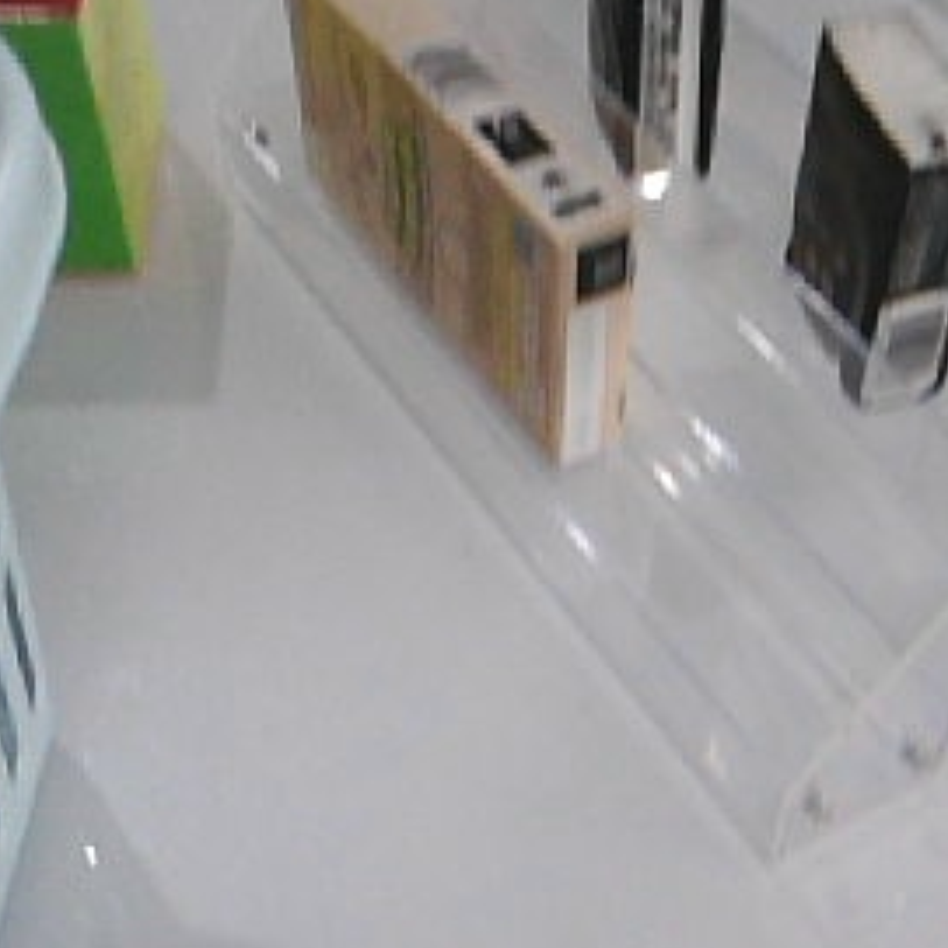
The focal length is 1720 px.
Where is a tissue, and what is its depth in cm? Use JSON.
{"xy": [890, 253], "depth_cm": 37.7}
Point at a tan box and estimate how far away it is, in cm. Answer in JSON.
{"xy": [456, 194], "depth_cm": 46.5}
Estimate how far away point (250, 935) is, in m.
0.41
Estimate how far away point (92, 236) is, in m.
0.52
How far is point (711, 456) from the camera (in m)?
0.51
